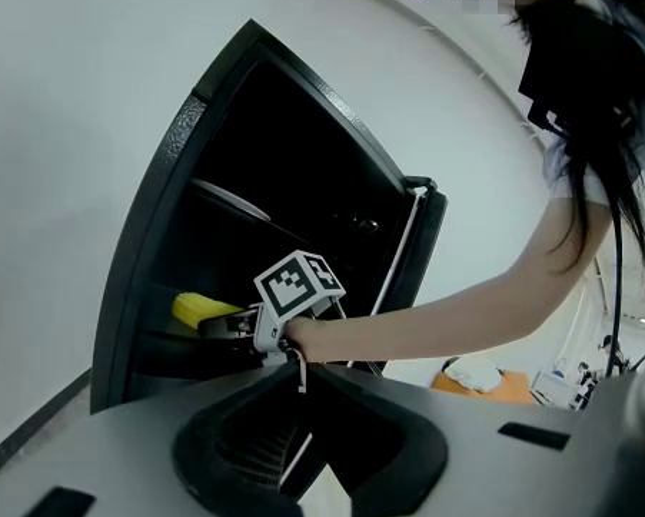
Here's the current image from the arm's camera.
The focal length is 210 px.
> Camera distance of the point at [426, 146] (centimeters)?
Approximately 108.7 cm
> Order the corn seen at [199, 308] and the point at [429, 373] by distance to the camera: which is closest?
The corn seen at [199, 308]
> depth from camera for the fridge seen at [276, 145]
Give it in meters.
Approximately 0.297 m
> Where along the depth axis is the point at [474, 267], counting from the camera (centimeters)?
Approximately 129.8 cm
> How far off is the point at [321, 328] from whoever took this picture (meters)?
Approximately 0.250 m
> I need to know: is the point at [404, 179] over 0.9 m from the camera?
Nope
